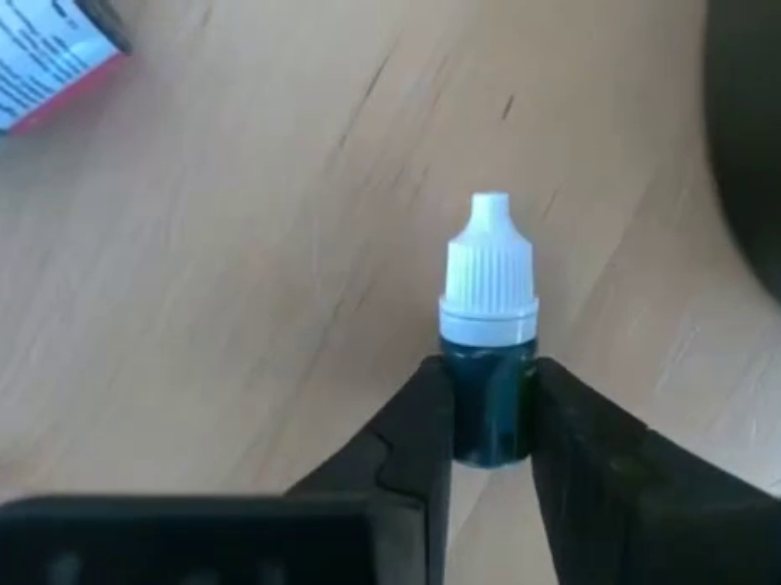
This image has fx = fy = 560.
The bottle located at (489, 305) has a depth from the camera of 9cm.
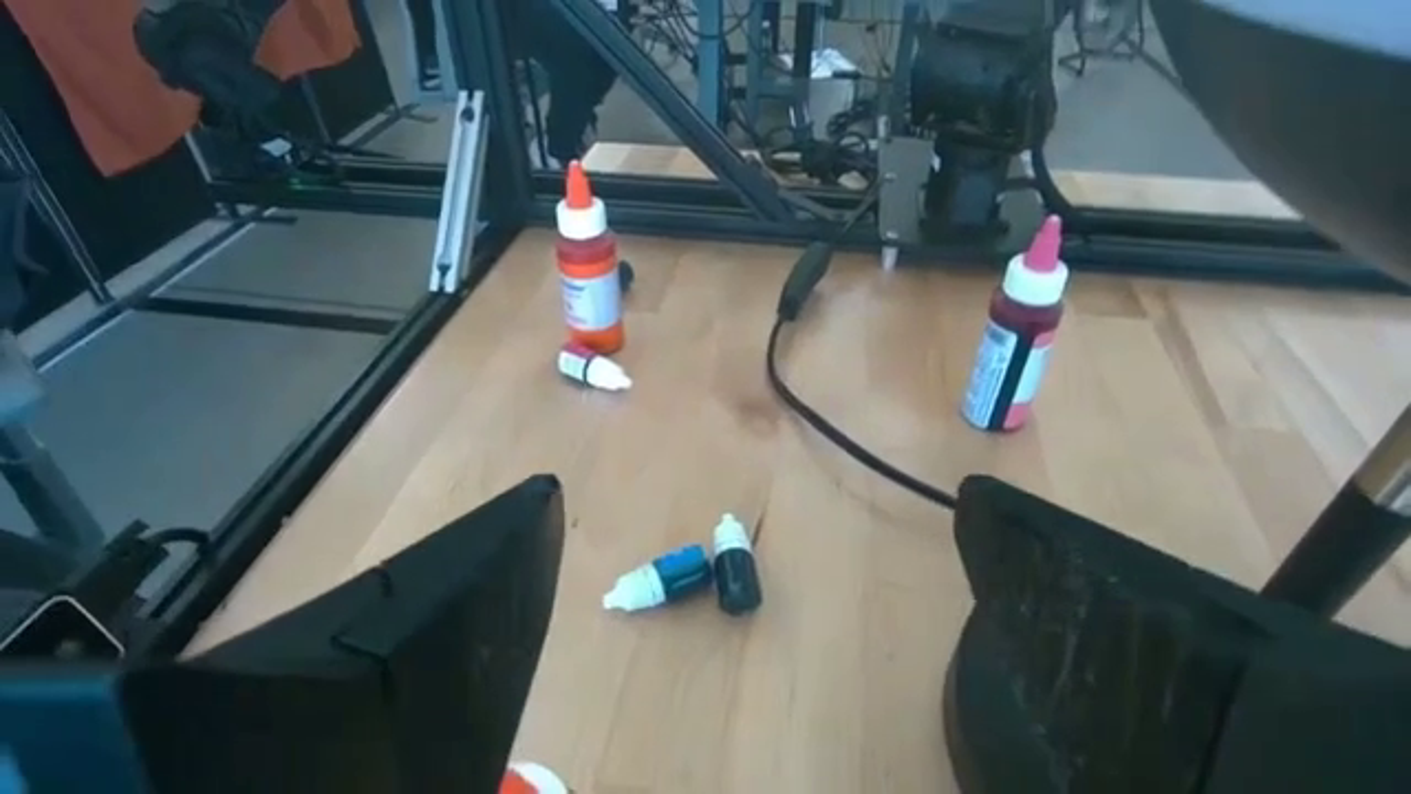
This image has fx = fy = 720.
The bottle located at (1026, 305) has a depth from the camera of 35cm.
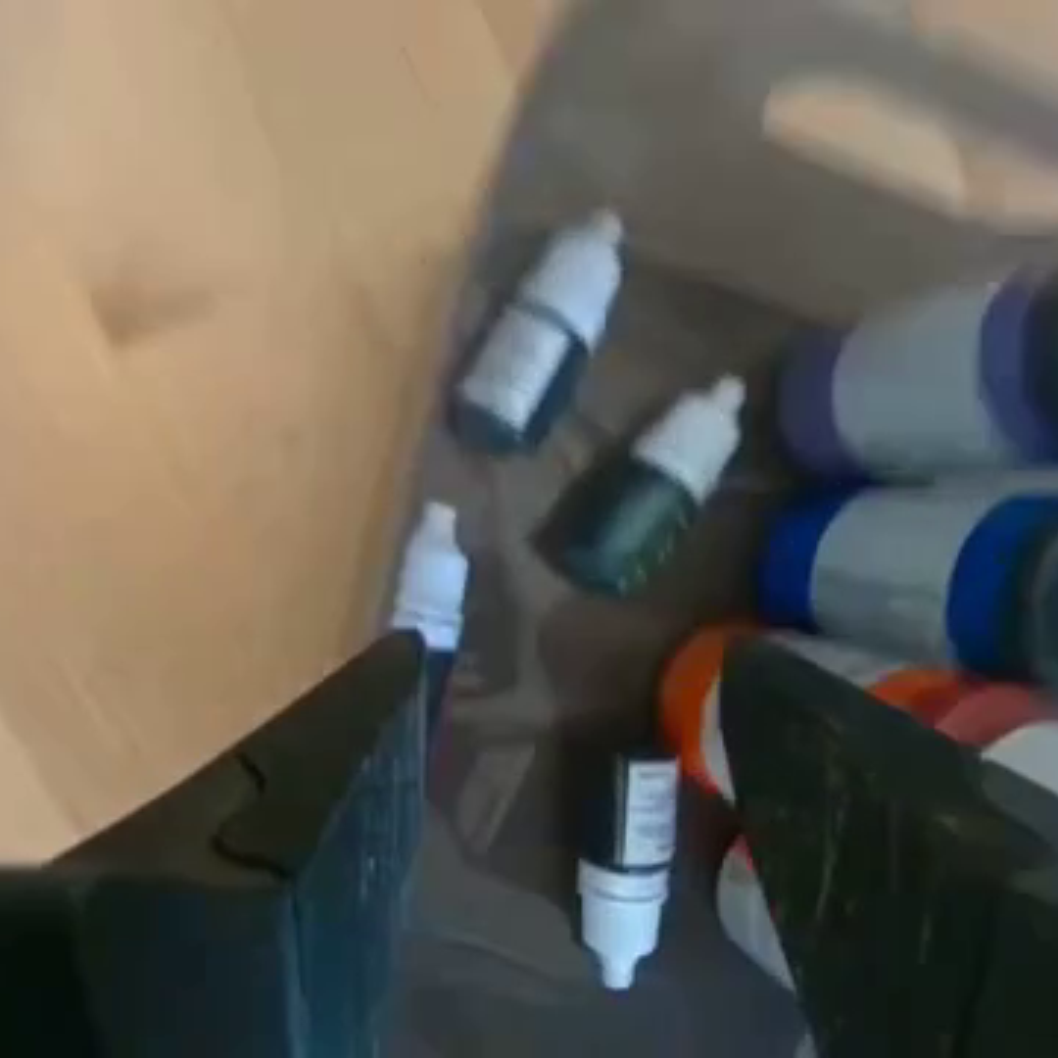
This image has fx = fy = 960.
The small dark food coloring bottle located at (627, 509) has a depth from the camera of 18cm.
